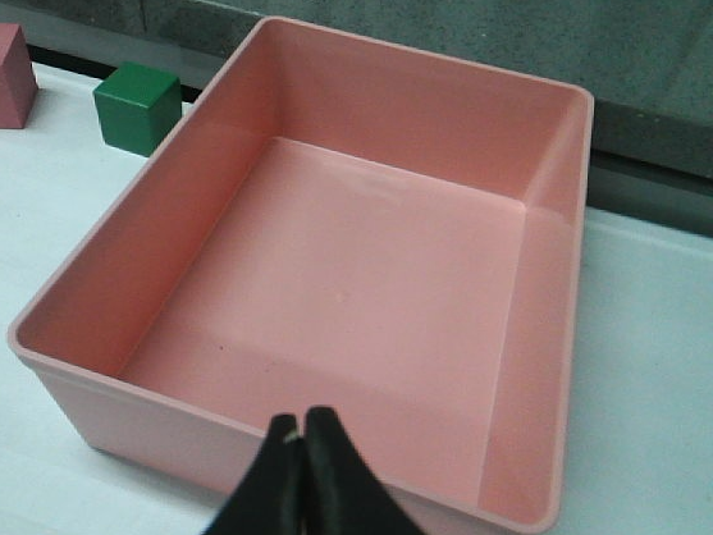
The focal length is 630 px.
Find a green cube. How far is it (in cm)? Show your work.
Pixel: (140, 96)
Edge pixels: (123, 149), (148, 67)
Apparent span = sqrt((148 - 123)^2 + (149 - 67)^2) = 86 px
True span: about 6.8 cm
Distance = focal length * true span / apparent span = 630 * 6.8 / 86 = 49.8 cm
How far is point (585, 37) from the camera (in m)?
0.500
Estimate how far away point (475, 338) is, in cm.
41.6
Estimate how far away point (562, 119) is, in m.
0.447
